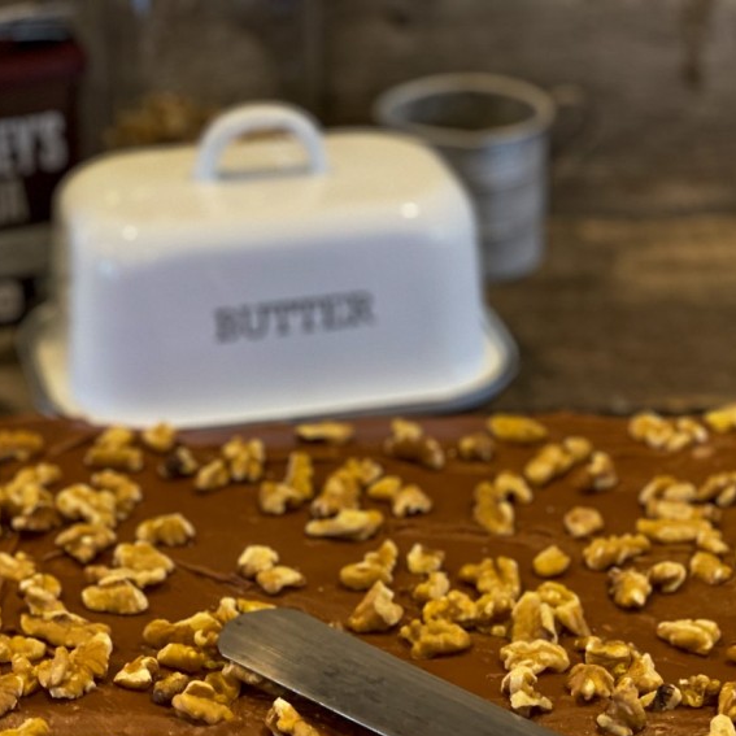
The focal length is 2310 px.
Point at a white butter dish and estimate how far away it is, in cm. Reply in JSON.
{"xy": [268, 279], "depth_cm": 87.5}
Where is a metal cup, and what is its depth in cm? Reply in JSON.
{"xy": [486, 153], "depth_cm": 98.8}
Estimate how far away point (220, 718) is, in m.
0.706
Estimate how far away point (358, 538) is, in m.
0.787
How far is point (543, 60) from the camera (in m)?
1.062
